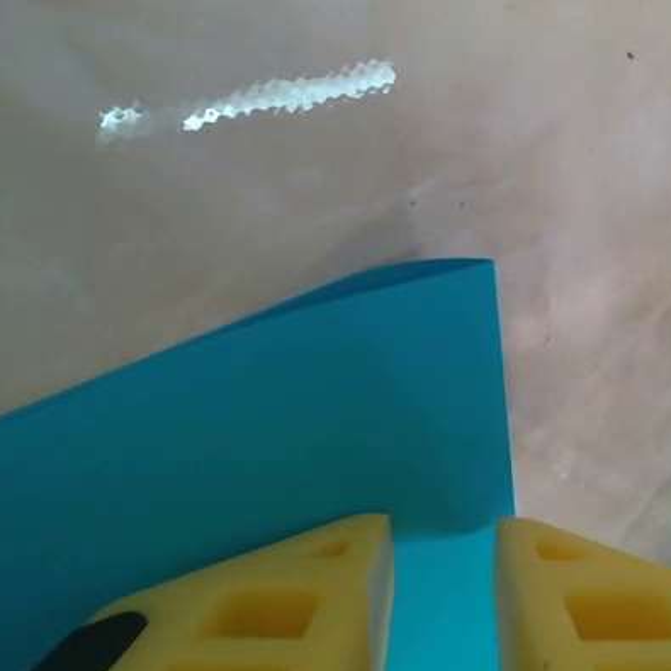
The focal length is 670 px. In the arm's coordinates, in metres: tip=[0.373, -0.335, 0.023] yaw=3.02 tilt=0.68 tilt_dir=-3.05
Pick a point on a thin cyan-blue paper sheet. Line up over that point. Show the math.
Thin cyan-blue paper sheet: at (349, 400)
Where the gripper would land: (432, 538)
Error right in the image ≈ -0.012 m
Error up in the image ≈ 0.025 m
Image right, in the arm's axes = (cos(yaw), sin(yaw)) = (cos(3.02), sin(3.02)) = (-0.993, 0.121)
Image up, in the arm's axes = (-sin(yaw), cos(yaw)) = (-0.121, -0.993)
Move = error right × image right + error up × image up = -0.012 × (-0.993, 0.121) + 0.025 × (-0.121, -0.993) = (0.009, -0.026) m
Target = tip + move = (0.373, -0.335) + (0.009, -0.026) = (0.382, -0.361) m
Distance to move = √(0.009² + (-0.026)²) = 0.028 m
Lined up already (within 0.02 m)? 0.028 ≥ 0.02, so no
